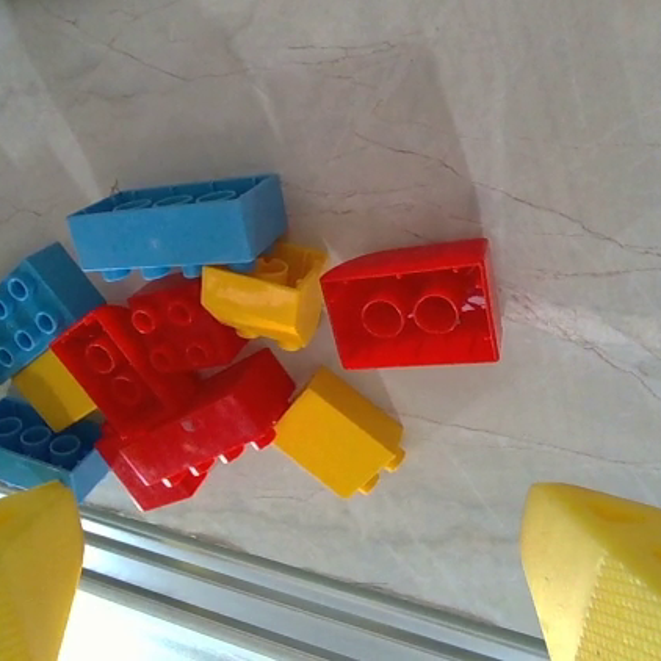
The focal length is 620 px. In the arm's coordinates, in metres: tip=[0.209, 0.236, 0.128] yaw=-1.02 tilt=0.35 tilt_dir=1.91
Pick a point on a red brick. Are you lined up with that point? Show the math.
Red brick: at (409, 306)
Spot straight below the gripper: (411, 286)
Error right in the image ~ 0.000 m
Error up in the image ~ -0.006 m
Image right, in the arm's axes = (cos(yaw), sin(yaw)) = (cos(-1.02), sin(-1.02)) = (0.523, -0.852)
Image up, in the arm's axes = (-sin(yaw), cos(yaw)) = (0.852, 0.523)
Move = error right * image right + error up * image up = 0.000 * (0.523, -0.852) + (-0.006) * (0.852, 0.523) = (-0.005, -0.003) m
Target = tip + move = (0.209, 0.236) + (-0.005, -0.003) = (0.204, 0.233) m
Distance to move = sqrt((-0.005)**2 + (-0.003)**2) = 0.006 m
Lined up (within 0.02 m)? 0.006 < 0.02, so yes
